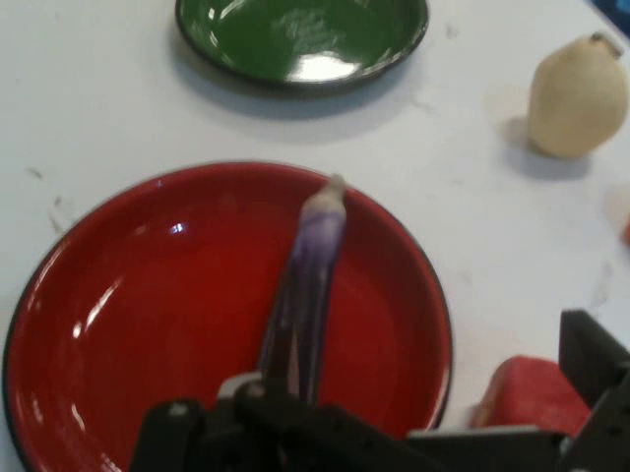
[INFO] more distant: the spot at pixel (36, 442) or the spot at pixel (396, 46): spot at pixel (396, 46)
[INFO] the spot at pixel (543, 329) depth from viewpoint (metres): 0.377
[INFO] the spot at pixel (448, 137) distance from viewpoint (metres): 0.481
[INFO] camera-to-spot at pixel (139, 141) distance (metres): 0.466
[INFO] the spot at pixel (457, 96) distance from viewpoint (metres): 0.511
